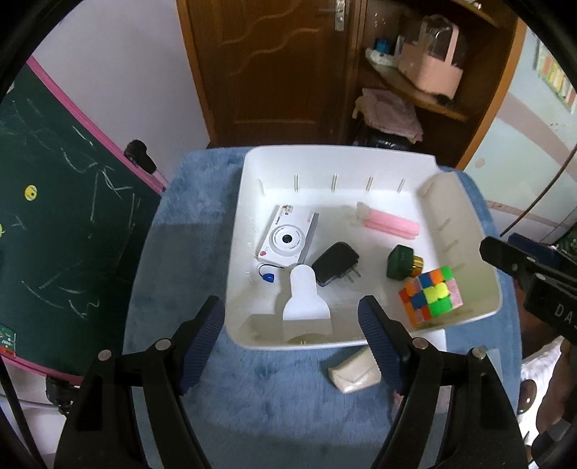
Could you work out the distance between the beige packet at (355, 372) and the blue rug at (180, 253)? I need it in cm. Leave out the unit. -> 27.3
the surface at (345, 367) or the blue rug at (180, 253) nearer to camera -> surface at (345, 367)
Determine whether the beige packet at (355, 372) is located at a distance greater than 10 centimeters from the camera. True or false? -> true
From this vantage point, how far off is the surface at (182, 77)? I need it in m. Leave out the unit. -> 0.810
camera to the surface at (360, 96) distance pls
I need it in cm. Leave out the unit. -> 92.8
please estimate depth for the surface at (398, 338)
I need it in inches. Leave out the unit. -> 2.9
